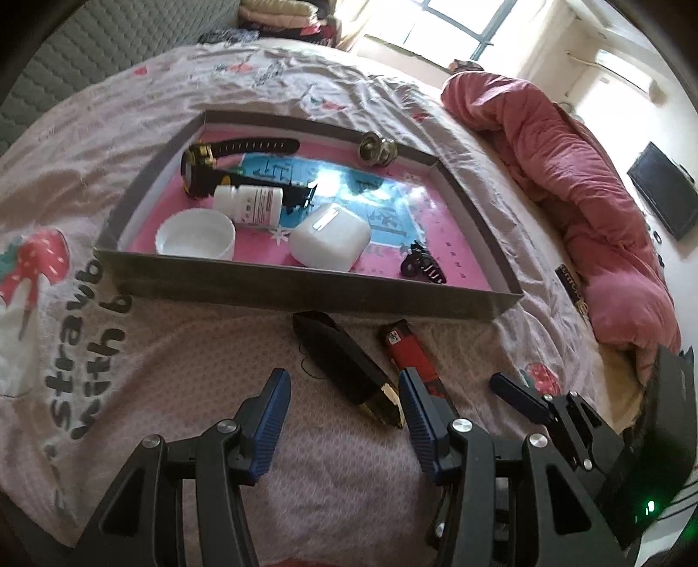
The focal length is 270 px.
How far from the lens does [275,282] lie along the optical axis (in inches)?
5.28

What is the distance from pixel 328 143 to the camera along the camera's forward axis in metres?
0.274

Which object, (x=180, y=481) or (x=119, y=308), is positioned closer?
(x=180, y=481)

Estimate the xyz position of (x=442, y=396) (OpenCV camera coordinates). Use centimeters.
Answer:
(6.2, 5.8, 15.9)

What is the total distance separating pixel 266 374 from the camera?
0.136 m

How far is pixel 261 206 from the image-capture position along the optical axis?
0.157 metres

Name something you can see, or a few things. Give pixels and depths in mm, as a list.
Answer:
- tray (305, 292): 145 mm
- black-and-gold tube (349, 364): 141 mm
- bedspread (131, 370): 96 mm

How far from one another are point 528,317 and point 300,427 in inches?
10.19

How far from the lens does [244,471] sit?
0.206 ft

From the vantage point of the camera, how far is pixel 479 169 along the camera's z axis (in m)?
0.383

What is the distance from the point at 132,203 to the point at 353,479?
8.61 inches

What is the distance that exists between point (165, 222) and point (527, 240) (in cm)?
47.9

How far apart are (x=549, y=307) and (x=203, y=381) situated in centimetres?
35.3

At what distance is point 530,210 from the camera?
0.509m

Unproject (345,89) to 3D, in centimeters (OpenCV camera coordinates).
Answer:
(-0.3, -47.2, 44.6)

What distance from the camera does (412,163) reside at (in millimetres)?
309

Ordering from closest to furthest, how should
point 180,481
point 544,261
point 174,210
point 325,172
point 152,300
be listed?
1. point 180,481
2. point 152,300
3. point 174,210
4. point 325,172
5. point 544,261

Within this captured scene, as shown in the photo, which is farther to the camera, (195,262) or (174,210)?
(174,210)
